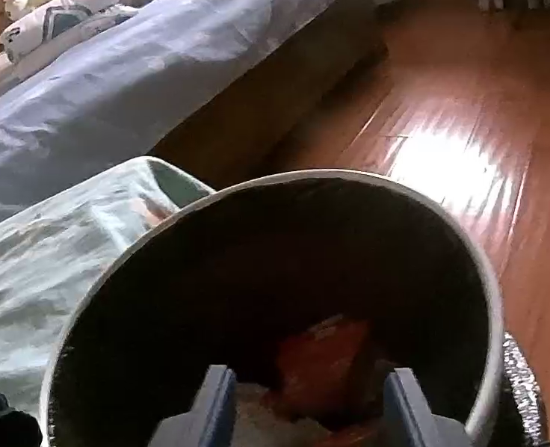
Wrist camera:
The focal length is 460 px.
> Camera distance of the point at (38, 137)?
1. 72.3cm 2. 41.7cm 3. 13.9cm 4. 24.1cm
1.
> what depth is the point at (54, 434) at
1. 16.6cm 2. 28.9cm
1.
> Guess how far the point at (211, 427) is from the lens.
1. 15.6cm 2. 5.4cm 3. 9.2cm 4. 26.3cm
3.
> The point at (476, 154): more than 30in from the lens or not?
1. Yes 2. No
1.
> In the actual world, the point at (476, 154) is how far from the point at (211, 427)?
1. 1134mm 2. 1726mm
1.
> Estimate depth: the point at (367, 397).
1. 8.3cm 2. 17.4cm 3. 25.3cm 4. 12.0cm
3.
